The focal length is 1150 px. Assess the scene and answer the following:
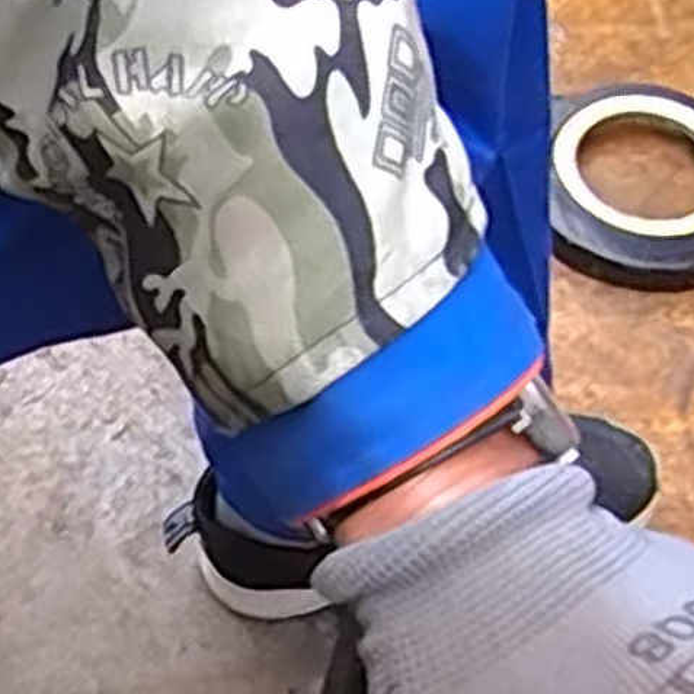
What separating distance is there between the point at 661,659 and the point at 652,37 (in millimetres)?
843

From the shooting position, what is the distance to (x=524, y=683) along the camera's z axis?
221 mm

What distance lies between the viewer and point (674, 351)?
81.1 centimetres

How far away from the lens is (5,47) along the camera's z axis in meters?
0.26

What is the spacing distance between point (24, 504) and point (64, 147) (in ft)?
1.74

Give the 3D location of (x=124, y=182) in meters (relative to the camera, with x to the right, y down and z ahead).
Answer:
(-0.050, -0.037, 0.254)

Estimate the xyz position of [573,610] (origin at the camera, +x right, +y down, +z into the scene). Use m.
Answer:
(0.044, 0.051, 0.229)

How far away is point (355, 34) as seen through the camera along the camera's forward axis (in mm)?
249

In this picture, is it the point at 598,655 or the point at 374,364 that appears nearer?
the point at 598,655

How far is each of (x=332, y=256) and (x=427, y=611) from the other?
0.08 meters

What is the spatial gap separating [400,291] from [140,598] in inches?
20.39

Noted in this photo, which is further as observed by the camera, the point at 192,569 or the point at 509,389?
the point at 192,569

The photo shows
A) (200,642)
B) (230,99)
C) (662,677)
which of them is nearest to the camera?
(662,677)

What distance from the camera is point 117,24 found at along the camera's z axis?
0.25 meters

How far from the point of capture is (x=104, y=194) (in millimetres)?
266

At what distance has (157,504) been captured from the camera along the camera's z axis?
75.1 centimetres

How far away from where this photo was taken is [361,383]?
0.24 meters

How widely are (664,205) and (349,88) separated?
2.142 ft

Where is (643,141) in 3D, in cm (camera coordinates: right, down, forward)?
(22.5, -15.7, 89.4)

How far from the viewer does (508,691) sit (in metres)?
0.22

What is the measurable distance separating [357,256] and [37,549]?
1.797ft

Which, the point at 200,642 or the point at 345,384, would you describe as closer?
the point at 345,384

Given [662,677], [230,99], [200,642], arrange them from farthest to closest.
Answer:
[200,642], [230,99], [662,677]
